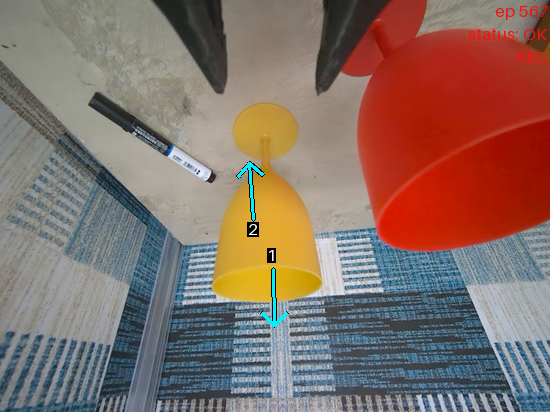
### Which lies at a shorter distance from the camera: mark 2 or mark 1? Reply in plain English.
Mark 2 is closer to the camera.

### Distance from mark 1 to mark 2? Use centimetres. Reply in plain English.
About 28.9 centimeters, straight-line.

